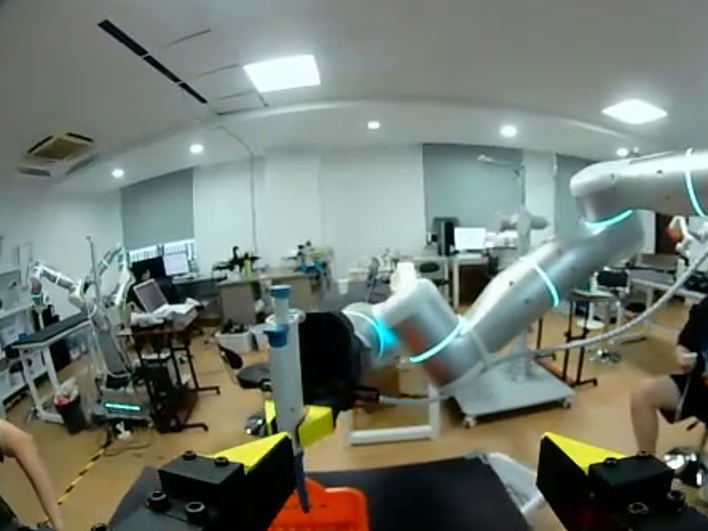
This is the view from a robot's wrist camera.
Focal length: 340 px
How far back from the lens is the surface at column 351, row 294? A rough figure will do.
212 centimetres, roughly.
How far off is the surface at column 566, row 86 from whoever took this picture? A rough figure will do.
258 centimetres from the camera.
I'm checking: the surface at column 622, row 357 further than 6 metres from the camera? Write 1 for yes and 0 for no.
0
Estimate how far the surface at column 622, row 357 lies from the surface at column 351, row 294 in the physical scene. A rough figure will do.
roughly 256 centimetres
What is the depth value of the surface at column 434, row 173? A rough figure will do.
Around 506 centimetres.
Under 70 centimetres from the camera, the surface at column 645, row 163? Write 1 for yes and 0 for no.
1
